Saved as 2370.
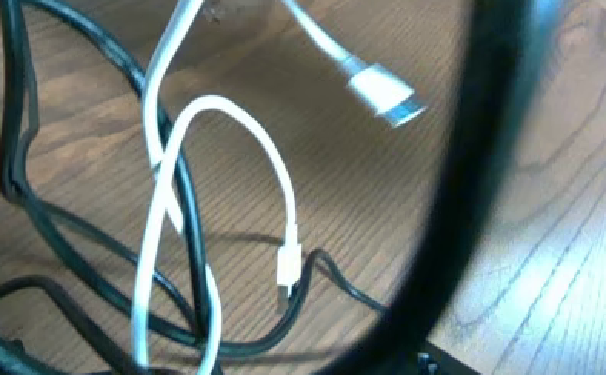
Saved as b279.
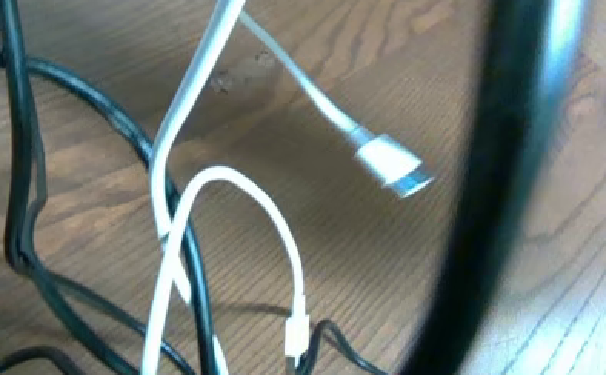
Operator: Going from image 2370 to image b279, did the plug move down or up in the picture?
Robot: Down
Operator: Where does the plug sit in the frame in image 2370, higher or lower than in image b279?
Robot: Higher
